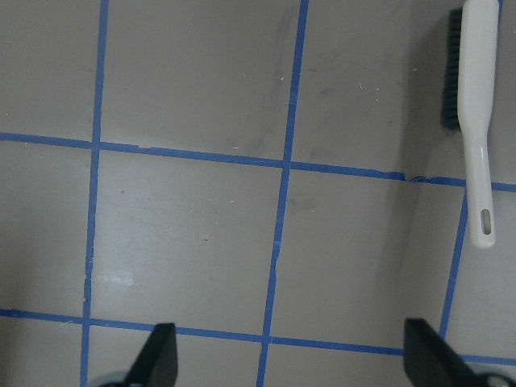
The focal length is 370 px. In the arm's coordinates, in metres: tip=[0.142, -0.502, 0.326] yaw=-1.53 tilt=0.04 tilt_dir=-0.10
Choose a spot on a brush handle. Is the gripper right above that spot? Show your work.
Brush handle: pixel (480, 219)
Going straight down, the gripper lands at: (269, 223)
Error right in the picture ~ 0.226 m
Error up in the picture ~ 0.012 m
Picture right, in the arm's axes = (cos(yaw), sin(yaw)) = (cos(-1.53), sin(-1.53)) = (0.041, -0.999)
Picture up, in the arm's axes = (-sin(yaw), cos(yaw)) = (0.999, 0.041)
Move = error right * picture right + error up * picture up = 0.226 * (0.041, -0.999) + 0.012 * (0.999, 0.041) = (0.021, -0.225) m
New position = tip + move = (0.142, -0.502) + (0.021, -0.225) = (0.163, -0.727) m
Length of the move = sqrt(0.021**2 + (-0.225)**2) = 0.226 m
Lined up (within 0.02 m)? 0.226 >= 0.02, so no
